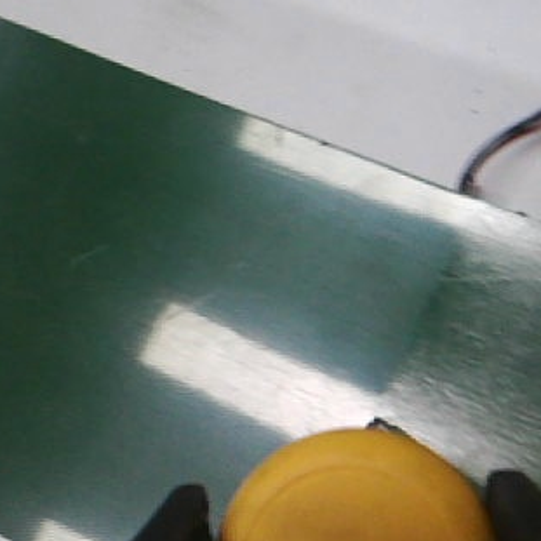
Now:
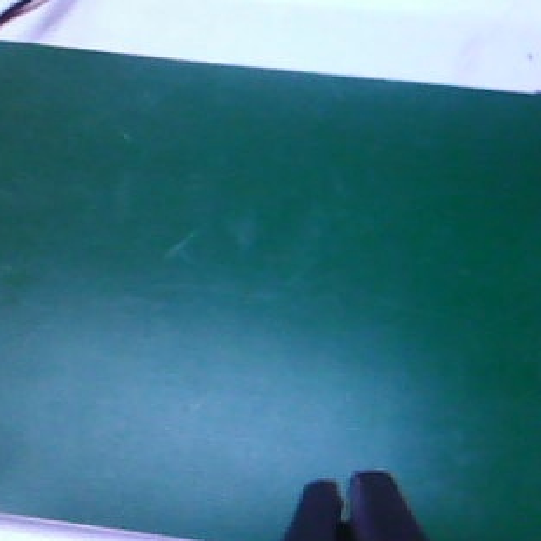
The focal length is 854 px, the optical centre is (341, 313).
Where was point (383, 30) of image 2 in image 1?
out of view
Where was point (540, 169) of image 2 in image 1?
out of view
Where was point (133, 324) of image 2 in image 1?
out of view
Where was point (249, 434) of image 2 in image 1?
out of view
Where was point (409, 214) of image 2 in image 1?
out of view
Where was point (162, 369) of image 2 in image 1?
out of view
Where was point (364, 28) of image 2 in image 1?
out of view
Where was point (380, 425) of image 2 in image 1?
out of view
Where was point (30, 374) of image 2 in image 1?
out of view
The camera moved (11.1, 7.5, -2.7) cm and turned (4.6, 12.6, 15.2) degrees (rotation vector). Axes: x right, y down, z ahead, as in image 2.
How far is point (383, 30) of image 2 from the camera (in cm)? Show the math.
Same point in image 1: out of view, so can't triangulate
Depth ≈ 35.8 cm
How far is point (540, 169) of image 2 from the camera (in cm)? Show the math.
Same point in image 1: out of view, so can't triangulate
Depth ≈ 26.3 cm
